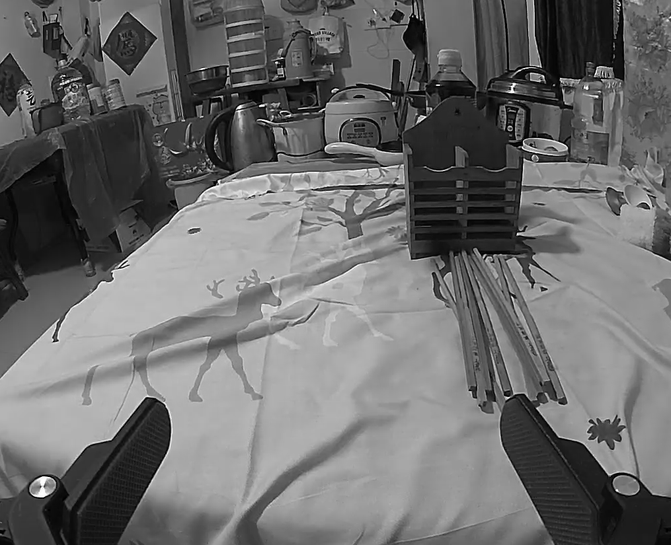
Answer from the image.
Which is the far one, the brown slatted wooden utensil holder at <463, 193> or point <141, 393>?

the brown slatted wooden utensil holder at <463, 193>

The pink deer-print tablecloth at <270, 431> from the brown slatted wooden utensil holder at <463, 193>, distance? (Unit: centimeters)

35.3 cm

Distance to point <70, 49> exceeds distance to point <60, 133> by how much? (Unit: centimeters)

91.7 cm

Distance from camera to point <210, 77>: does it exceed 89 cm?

yep

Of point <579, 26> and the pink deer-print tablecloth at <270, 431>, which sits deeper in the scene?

point <579, 26>

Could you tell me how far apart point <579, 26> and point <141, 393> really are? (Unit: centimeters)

134.4 cm

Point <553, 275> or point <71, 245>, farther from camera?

point <71, 245>

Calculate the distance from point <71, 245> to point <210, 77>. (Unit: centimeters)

135.2 cm

